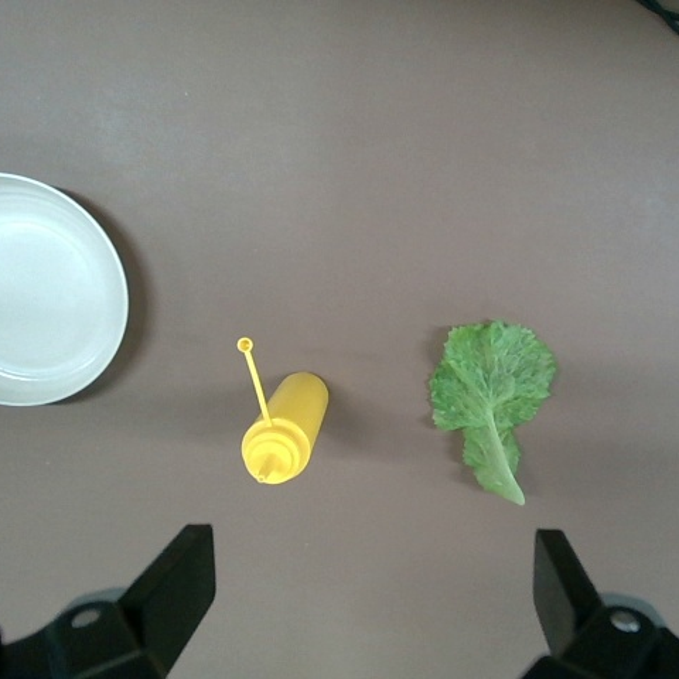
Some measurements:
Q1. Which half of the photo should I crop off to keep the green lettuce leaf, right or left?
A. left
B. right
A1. A. left

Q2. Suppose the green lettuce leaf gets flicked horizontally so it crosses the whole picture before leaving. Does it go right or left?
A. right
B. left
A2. B. left

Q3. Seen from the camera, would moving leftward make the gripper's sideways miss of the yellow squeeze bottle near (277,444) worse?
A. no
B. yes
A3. A. no

